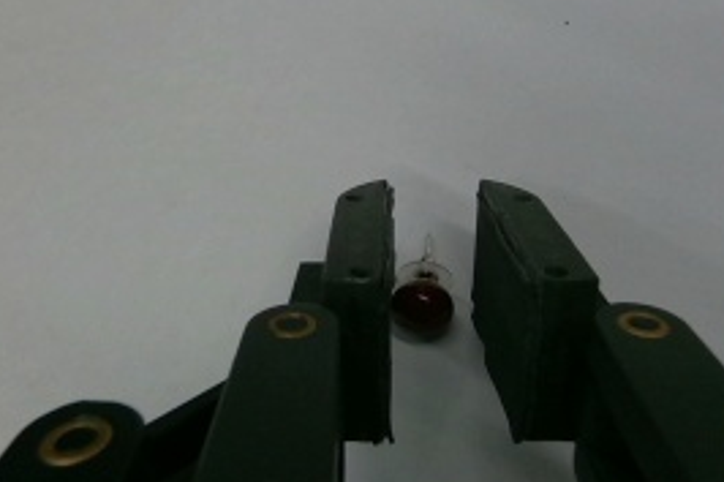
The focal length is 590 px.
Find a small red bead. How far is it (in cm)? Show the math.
Position in the image: (420, 306)
Edges: (423, 281), (423, 336)
Size in the image = 336 - 281 = 55 px
True size ≈ 1.0 cm
Depth = focal length * true size / size in the image = 590 * 1.0 / 55 = 10.7 cm
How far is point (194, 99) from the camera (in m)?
0.138
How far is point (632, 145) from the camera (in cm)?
12.5
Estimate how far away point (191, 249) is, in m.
0.122
